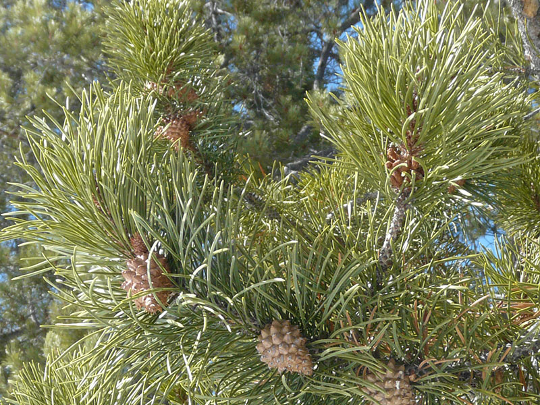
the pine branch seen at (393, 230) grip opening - 0.8 cm
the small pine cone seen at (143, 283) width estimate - 2.9 cm
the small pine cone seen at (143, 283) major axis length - 5.0 cm
